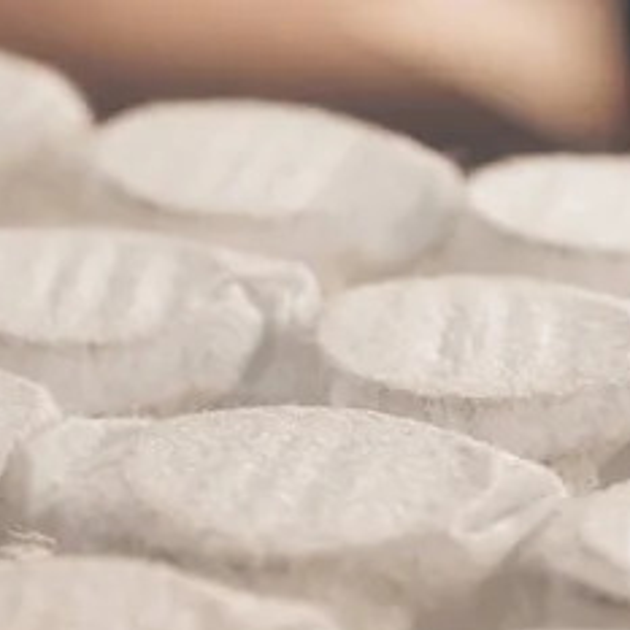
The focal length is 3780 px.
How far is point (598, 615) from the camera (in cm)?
42.4
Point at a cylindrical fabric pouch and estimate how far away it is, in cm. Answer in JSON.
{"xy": [287, 504], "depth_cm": 44.2}
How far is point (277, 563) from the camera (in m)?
0.431
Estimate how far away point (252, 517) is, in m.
0.439
